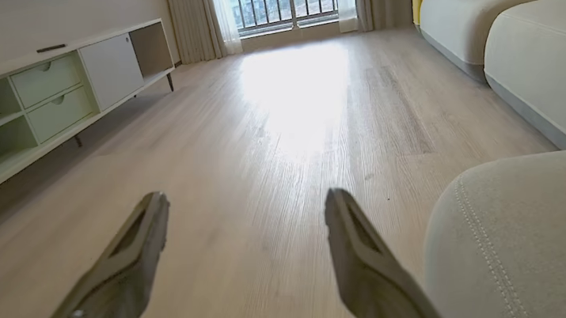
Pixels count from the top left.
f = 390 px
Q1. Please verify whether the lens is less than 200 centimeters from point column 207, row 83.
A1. no

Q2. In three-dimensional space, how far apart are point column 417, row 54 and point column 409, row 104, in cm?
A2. about 86.4 centimeters

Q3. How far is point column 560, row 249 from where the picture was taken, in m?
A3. about 0.343 meters

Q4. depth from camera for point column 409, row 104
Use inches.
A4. about 66.4 inches

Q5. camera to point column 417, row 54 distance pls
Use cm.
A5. about 240.7 centimeters

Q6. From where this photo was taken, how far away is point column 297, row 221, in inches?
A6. about 41.8 inches

